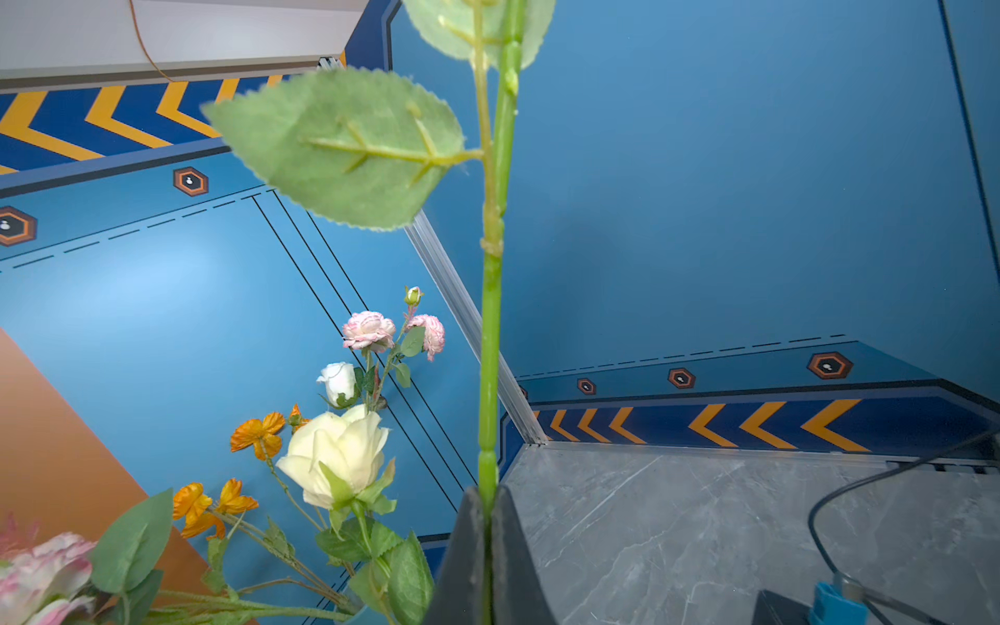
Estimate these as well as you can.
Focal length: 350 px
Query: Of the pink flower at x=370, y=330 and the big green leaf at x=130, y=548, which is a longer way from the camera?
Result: The pink flower
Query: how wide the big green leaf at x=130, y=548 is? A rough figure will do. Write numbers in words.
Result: Three centimetres
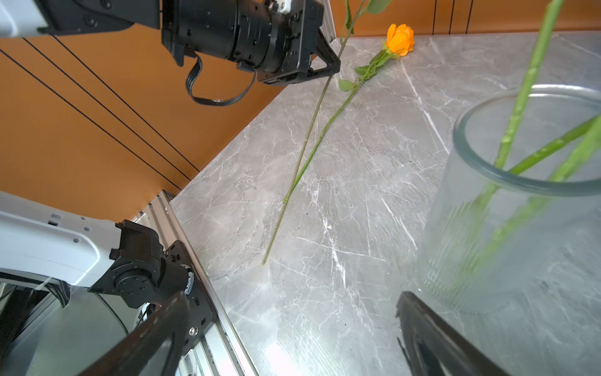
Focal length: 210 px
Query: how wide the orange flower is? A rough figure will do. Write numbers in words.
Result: Six centimetres
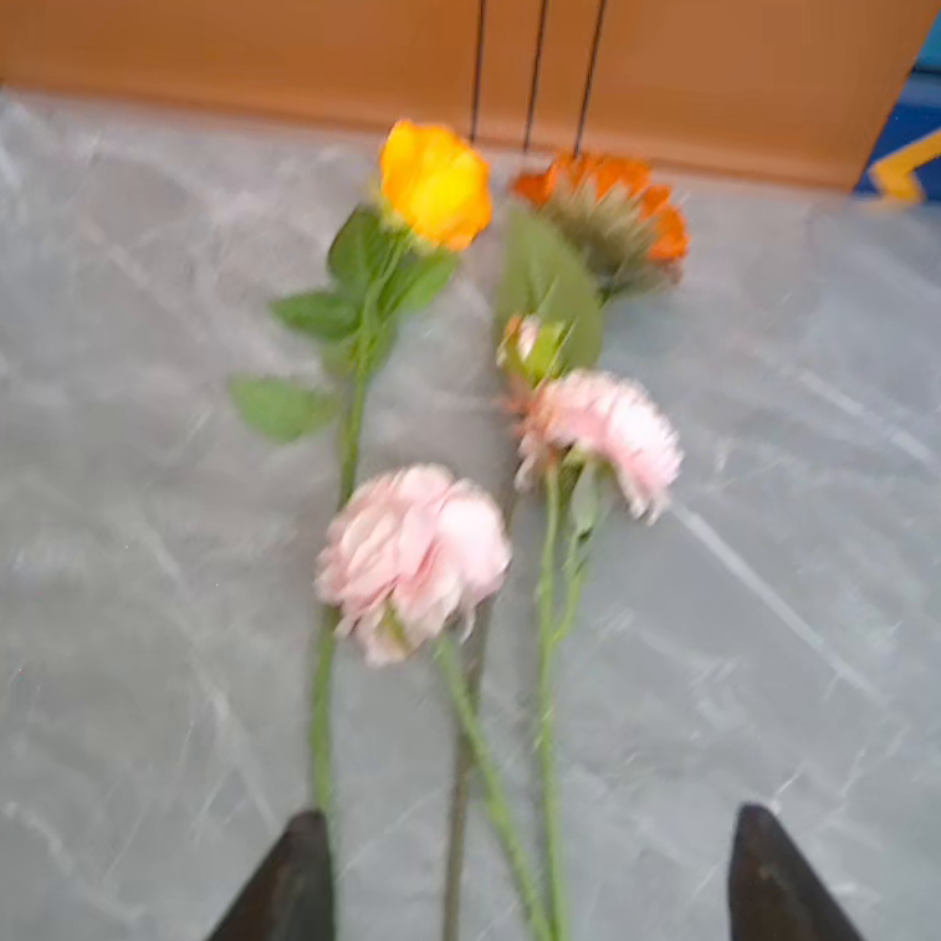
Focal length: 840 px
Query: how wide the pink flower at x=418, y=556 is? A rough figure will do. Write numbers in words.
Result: Seven centimetres
